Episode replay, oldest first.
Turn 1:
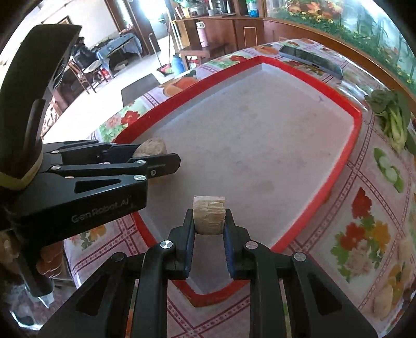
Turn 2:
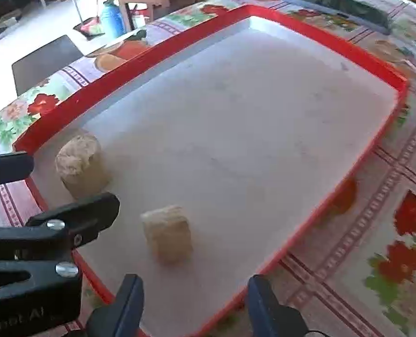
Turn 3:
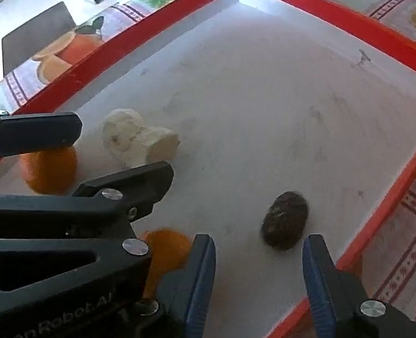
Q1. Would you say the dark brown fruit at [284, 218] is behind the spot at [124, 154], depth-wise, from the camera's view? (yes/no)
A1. no

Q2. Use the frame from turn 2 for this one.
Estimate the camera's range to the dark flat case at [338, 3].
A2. It's 36.2 centimeters away.

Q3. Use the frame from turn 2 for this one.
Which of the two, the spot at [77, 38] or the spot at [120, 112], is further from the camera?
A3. The spot at [77, 38] is farther.

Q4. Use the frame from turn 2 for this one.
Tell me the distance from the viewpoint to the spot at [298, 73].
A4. 26.7 centimeters, roughly.

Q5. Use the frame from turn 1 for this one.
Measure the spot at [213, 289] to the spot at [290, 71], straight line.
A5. Straight line: 31.0 centimeters.

